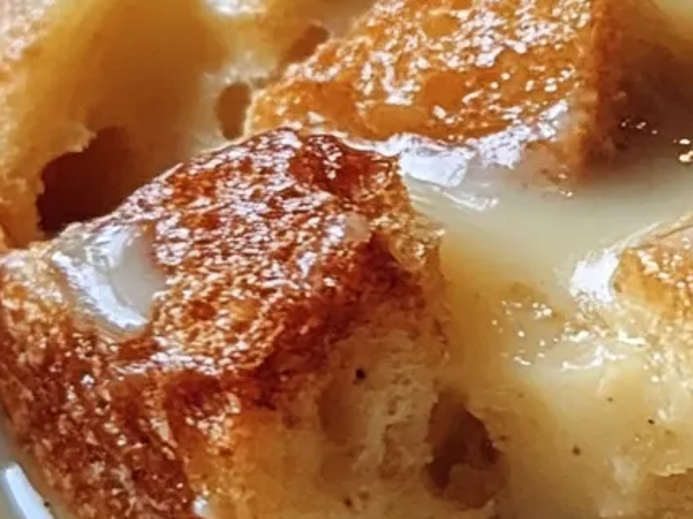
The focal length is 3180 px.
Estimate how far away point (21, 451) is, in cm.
24.4
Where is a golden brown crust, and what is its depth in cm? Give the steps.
Pixel: (499, 60)
Edge pixels: (256, 99), (664, 39)
Apparent span = sqrt((664 - 256)^2 + (99 - 39)^2) = 412 px
True span: about 3.1 cm
Distance = focal length * true span / apparent span = 3180 * 3.1 / 412 = 23.9 cm
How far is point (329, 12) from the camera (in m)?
0.256
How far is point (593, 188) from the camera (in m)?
0.232
